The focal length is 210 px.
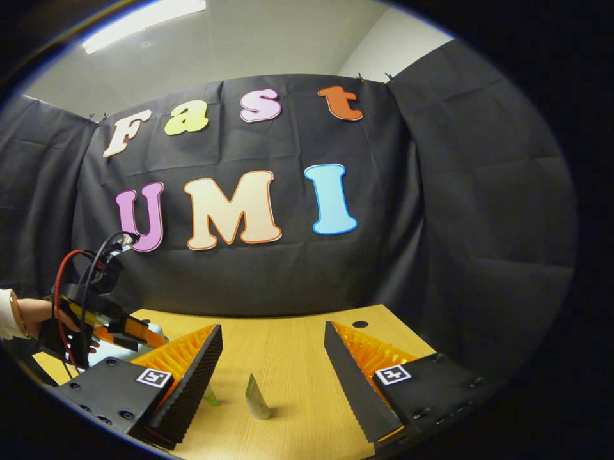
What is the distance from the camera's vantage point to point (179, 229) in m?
0.717

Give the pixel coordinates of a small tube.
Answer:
[256, 397]

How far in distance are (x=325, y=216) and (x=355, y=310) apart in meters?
0.462

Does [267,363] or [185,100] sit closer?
[267,363]

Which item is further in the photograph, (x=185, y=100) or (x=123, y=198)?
(x=185, y=100)

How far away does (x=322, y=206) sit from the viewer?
0.816 m

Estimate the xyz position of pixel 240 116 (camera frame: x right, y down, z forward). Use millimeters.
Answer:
(-302, -647, 838)

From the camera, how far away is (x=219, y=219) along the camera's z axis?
74.8cm

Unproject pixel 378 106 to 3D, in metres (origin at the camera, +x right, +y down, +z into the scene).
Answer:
(0.454, -0.805, 0.936)

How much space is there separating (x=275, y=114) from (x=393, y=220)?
79.7cm

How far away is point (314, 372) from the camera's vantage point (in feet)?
1.371

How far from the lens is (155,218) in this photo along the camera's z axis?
0.689 metres

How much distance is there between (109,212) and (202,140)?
635 millimetres

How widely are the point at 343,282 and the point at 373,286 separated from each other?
160 mm

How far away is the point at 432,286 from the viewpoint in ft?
2.814

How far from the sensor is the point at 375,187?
86.5 cm

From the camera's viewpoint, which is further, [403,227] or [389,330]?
[403,227]

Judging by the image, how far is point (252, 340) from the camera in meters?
0.580
